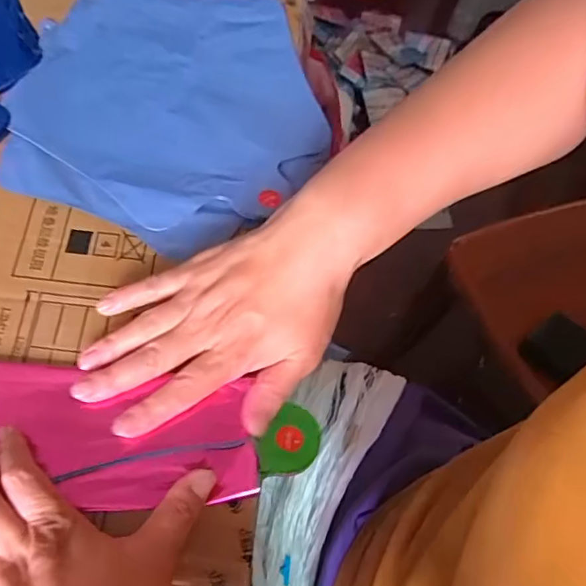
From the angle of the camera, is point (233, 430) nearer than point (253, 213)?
Yes

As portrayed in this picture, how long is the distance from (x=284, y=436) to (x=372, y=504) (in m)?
0.18

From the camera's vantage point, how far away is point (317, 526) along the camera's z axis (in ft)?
1.49

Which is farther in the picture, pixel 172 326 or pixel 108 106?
pixel 108 106

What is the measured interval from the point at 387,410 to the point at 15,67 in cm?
42.7

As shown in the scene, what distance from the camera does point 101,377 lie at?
11.44 inches

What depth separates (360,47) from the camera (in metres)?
1.66

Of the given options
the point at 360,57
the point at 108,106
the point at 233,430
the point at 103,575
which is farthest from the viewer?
the point at 360,57

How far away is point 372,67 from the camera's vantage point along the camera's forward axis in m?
1.64

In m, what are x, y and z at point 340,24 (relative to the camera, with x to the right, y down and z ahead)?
(0.113, -0.734, 1.686)

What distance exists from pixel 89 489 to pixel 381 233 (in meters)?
0.22

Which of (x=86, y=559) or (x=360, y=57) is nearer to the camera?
(x=86, y=559)

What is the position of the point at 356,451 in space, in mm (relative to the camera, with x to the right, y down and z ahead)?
(55, 145, 476)

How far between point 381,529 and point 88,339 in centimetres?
25.1

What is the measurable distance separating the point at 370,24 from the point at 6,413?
1762mm

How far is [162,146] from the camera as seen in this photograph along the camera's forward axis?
1.318 ft

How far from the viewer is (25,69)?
1.367ft

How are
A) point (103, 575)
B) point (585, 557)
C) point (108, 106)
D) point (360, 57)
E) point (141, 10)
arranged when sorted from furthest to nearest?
point (360, 57), point (141, 10), point (108, 106), point (103, 575), point (585, 557)

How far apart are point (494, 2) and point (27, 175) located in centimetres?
186.7

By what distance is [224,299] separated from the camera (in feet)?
1.00

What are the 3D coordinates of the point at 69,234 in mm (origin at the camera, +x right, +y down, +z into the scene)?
(-152, -38, 351)

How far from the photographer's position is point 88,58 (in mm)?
434

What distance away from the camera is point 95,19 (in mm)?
460
